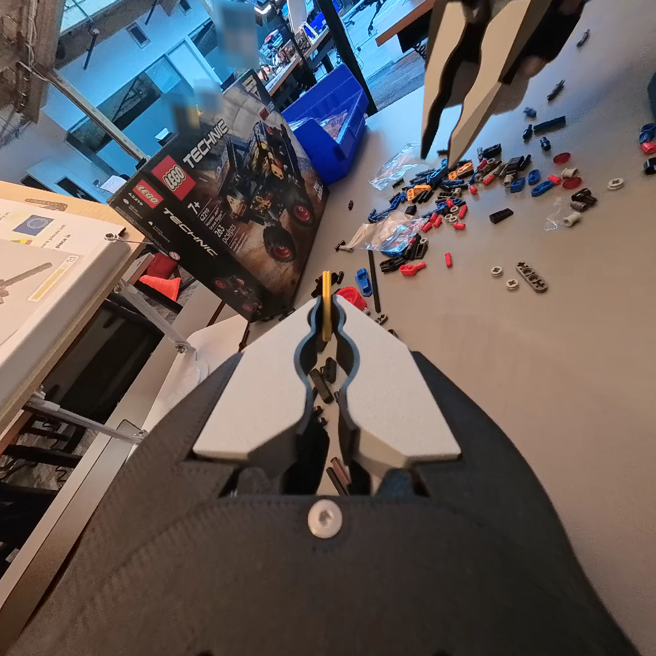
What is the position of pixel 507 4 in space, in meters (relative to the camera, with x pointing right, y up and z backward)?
(0.122, 0.219, -0.186)

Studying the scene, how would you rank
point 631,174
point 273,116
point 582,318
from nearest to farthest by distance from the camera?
point 582,318, point 631,174, point 273,116

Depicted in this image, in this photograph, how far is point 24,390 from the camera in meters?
0.219

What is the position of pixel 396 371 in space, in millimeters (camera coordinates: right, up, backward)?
(22, -14, -87)

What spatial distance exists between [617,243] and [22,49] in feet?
26.013

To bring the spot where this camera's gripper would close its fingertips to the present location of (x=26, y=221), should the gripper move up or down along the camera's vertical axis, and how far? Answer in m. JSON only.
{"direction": "up", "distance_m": 0.101}

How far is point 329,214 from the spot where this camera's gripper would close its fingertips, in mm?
327

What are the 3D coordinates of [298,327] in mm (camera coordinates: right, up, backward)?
(-12, 0, -108)

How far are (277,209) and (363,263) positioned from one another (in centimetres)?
13.6

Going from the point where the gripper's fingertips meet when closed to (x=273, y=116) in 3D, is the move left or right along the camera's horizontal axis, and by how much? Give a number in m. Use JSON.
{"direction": "left", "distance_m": 0.075}

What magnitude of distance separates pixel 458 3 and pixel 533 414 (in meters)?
0.299

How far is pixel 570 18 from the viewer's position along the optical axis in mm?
192

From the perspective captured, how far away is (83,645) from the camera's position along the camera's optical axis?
3.7 centimetres

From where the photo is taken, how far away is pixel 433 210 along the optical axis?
289 mm

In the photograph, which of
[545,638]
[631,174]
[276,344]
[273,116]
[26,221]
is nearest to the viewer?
[545,638]

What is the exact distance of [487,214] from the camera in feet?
0.826

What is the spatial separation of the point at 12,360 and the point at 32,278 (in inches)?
3.81

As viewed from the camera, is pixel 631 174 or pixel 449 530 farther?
pixel 631 174

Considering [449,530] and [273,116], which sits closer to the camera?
[449,530]

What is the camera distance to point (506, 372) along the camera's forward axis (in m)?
0.173

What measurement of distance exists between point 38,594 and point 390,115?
2.829 ft

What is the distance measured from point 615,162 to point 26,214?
565 mm

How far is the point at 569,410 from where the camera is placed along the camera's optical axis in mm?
147

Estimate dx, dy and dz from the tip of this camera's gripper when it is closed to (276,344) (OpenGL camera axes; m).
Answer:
(-0.019, -0.022, 0.053)

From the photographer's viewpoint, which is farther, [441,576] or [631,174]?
[631,174]

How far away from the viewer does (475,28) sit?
214 millimetres

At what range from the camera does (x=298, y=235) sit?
0.382m
